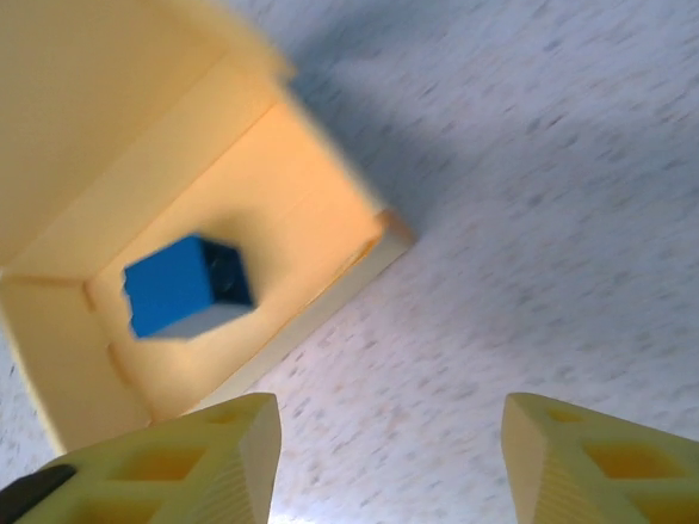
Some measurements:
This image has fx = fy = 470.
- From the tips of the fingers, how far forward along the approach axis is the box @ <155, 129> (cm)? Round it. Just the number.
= 13
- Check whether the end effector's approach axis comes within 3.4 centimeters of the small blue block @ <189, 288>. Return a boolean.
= false
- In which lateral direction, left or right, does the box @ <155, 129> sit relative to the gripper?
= left
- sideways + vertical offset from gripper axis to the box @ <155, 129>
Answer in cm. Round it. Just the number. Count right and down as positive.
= [-10, -3]
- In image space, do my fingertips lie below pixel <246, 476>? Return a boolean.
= false
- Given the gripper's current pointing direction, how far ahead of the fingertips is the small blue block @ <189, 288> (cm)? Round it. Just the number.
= 9
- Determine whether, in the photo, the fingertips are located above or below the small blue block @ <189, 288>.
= below
